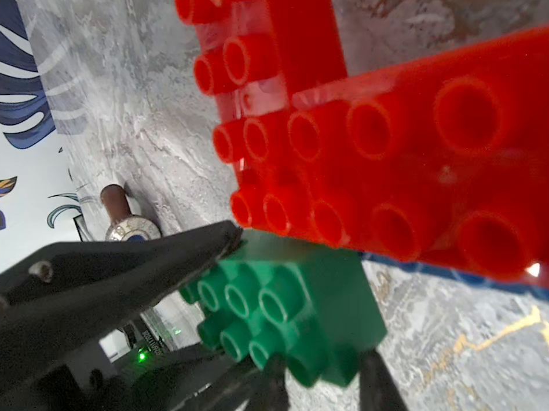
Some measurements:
20 cm: is point 46,32 farther than that from the camera?
Yes
Depth of point 475,300 from the viewer, in centimeters?
10.7 cm
I need to know which of point 295,178 and point 41,225 is farther from the camera.
Point 41,225
How far into the scene is point 234,287, counting from the camera, in centimeters?
11.5 cm
